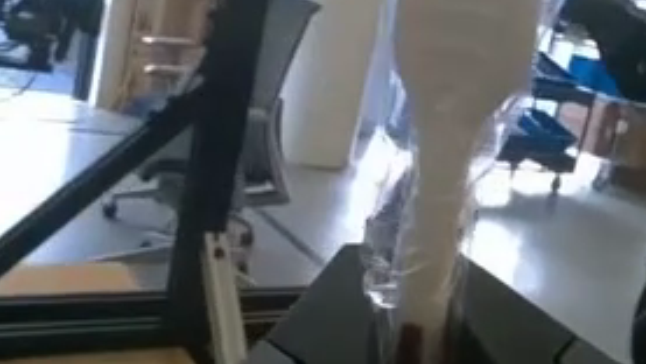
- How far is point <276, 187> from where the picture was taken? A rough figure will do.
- Roughly 103 inches from the viewpoint.
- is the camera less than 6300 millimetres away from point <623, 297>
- Yes
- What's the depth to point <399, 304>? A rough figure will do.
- Close to 3 inches.
